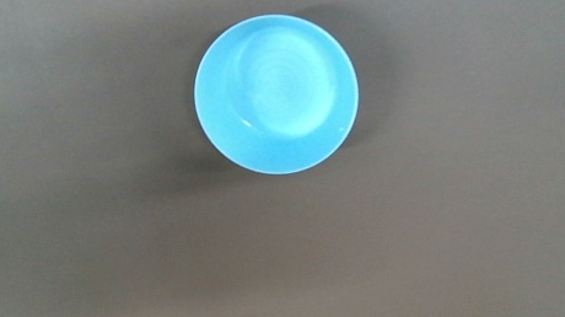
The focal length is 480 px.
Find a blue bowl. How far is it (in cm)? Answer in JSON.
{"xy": [276, 81], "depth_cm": 38.8}
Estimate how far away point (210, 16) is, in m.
0.375
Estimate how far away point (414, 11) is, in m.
0.366
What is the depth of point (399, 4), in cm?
36.5
